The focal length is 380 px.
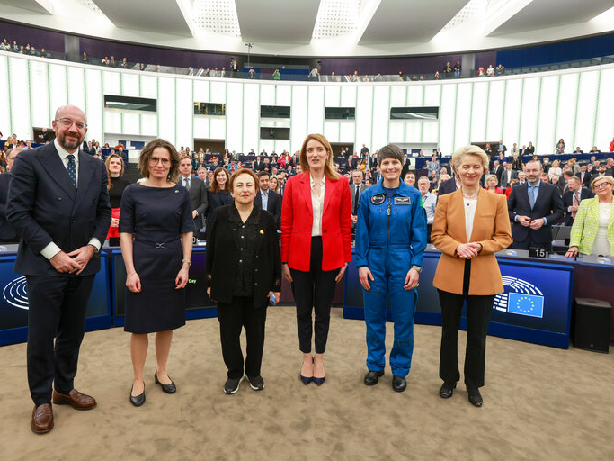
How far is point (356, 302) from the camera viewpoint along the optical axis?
13.8 feet

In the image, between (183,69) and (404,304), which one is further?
(183,69)

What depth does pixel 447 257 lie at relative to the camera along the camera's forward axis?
251 centimetres

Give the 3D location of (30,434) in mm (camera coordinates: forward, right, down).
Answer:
(2008, -1512, 1111)

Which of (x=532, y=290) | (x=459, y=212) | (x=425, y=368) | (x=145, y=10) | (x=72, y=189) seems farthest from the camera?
(x=145, y=10)

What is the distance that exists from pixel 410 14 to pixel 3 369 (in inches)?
812

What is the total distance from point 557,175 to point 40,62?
22.4m

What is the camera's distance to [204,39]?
22.1m

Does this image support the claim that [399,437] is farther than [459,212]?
No

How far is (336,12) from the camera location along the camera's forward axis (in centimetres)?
2135

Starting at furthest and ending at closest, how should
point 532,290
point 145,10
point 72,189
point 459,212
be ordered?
point 145,10
point 532,290
point 459,212
point 72,189

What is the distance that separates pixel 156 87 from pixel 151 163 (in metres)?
21.4

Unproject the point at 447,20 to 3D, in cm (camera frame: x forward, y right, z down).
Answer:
(1878, 694, -1040)

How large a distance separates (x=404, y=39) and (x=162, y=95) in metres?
14.1

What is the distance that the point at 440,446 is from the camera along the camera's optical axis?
204cm

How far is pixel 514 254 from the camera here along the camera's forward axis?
3.76 metres

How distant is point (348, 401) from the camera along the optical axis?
2.47 meters

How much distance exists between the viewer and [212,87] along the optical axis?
851 inches

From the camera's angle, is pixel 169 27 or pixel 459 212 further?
pixel 169 27

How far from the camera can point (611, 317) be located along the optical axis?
3.50m

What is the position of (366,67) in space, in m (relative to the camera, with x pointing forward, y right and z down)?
(23.73, 3.72, -10.22)

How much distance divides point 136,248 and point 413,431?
6.42 feet

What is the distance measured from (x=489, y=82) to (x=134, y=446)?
23047mm
